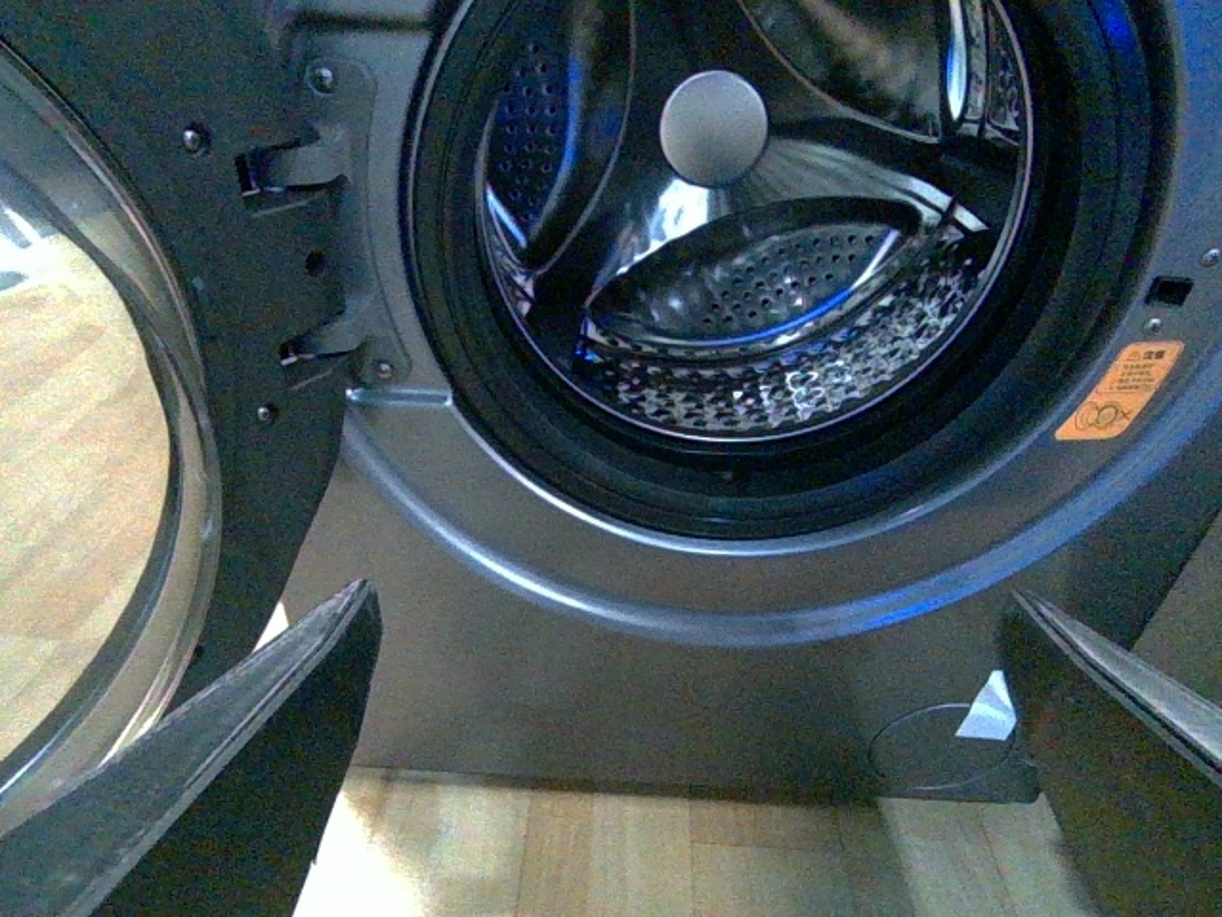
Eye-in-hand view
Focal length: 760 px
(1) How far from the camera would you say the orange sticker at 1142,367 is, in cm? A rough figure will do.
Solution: 42
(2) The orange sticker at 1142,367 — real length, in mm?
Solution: 66
